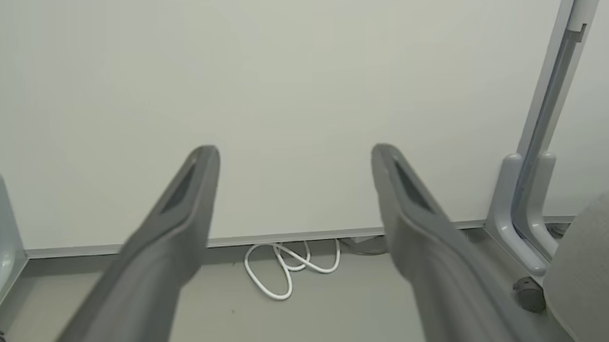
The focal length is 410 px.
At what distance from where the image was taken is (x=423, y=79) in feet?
2.286

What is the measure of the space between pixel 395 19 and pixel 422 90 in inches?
5.50

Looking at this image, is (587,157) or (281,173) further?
(587,157)

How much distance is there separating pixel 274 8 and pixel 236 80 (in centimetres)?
12.9

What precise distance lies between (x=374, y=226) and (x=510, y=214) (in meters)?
0.297

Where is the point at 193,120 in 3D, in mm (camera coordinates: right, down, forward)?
(-181, -83, 664)

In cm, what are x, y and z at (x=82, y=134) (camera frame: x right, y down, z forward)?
(-35.3, -5.9, 64.4)

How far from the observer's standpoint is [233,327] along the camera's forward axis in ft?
2.359

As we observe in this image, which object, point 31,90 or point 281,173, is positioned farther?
point 281,173

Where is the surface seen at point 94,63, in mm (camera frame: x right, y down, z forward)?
(-313, -160, 593)

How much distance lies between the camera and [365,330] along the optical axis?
28.66 inches

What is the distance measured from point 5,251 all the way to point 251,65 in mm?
531

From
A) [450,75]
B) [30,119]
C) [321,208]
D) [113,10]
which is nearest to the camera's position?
[113,10]

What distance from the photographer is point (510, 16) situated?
2.179 feet

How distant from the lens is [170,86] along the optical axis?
24.79 inches

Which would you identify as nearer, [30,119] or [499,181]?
[30,119]

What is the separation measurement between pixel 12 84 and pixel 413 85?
63.6 cm

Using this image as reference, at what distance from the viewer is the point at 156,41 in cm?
59.1

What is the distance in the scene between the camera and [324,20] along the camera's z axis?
2.019 ft

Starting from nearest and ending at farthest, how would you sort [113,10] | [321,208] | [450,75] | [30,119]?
[113,10], [30,119], [450,75], [321,208]

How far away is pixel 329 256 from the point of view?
0.881 metres

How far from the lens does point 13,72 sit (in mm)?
580

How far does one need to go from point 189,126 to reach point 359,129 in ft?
0.966
